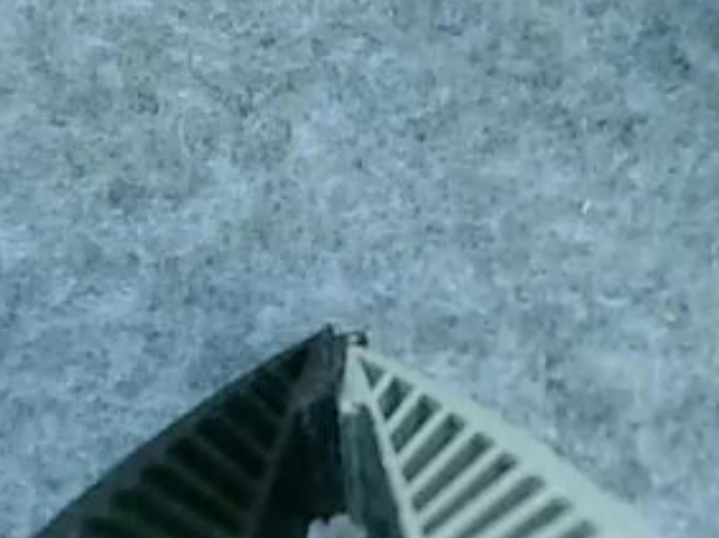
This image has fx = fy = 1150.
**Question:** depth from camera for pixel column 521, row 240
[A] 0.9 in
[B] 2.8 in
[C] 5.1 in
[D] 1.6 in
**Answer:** [C]

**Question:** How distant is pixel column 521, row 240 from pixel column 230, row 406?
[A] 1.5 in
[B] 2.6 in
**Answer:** [A]

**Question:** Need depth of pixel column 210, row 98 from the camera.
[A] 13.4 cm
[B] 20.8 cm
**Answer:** [A]

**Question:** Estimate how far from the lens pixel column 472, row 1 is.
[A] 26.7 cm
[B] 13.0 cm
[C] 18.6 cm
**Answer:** [B]

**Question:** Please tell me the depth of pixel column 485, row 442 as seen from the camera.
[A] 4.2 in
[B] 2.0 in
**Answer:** [A]

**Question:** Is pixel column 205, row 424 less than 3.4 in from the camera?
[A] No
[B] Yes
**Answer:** [A]

